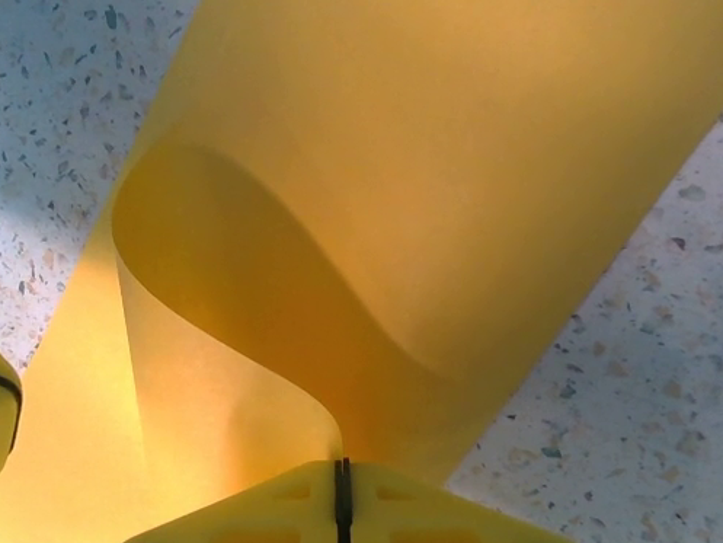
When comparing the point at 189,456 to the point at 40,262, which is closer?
the point at 189,456

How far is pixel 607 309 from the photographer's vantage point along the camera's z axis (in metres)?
0.100

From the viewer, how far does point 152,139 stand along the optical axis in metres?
0.123

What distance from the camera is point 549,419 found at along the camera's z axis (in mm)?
104

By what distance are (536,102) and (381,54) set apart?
2.9 centimetres

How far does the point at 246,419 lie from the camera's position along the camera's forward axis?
108mm

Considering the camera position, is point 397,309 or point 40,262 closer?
point 397,309

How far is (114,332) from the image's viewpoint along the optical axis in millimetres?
131

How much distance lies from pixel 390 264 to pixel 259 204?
29 mm

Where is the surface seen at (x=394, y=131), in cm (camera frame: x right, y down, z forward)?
(0.6, -2.5, 10.5)

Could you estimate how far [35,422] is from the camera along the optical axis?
139 millimetres

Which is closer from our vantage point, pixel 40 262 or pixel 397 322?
pixel 397 322

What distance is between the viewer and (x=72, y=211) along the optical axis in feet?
0.433

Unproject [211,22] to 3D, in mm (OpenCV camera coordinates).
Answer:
(-31, -51, 116)

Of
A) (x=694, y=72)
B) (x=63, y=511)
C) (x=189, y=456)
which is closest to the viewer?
(x=694, y=72)

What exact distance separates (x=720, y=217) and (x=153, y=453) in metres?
0.116

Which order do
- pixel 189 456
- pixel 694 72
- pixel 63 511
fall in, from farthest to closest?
pixel 63 511, pixel 189 456, pixel 694 72

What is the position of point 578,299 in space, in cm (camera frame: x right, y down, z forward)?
(3.8, 0.5, 10.1)

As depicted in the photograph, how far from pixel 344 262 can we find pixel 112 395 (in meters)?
0.067

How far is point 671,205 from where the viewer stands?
9.6 centimetres

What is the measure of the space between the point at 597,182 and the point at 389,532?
0.213ft

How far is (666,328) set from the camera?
98 mm

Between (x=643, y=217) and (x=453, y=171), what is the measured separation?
33 millimetres
